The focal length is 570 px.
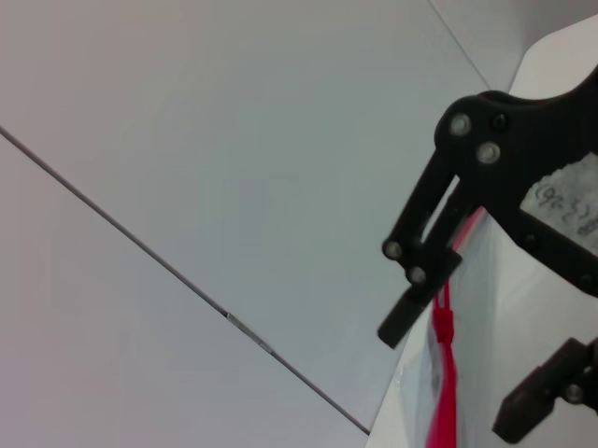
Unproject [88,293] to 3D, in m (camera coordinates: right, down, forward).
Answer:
(-0.118, 0.039, 0.330)

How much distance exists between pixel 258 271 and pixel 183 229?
6.4cm

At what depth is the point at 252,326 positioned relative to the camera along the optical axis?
1.295 feet

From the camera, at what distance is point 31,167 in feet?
1.040

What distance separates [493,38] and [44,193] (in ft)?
1.692

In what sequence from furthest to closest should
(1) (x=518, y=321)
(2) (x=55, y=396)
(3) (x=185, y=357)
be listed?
1. (1) (x=518, y=321)
2. (3) (x=185, y=357)
3. (2) (x=55, y=396)

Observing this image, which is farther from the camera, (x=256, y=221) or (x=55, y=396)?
(x=256, y=221)

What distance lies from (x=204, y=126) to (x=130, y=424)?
0.635 ft

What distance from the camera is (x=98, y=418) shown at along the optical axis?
32.8 centimetres

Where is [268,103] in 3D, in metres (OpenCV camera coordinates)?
(-0.018, -0.091, 0.421)

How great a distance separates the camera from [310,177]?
44.0 centimetres

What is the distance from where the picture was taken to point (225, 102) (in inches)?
15.63

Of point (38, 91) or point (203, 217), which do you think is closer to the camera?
point (38, 91)

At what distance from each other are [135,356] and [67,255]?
0.072m

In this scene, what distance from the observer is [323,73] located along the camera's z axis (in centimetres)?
46.0

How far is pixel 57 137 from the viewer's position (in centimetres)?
32.6

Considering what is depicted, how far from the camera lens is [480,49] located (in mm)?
621

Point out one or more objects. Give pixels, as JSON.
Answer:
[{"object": "zipper", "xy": [438, 411]}]
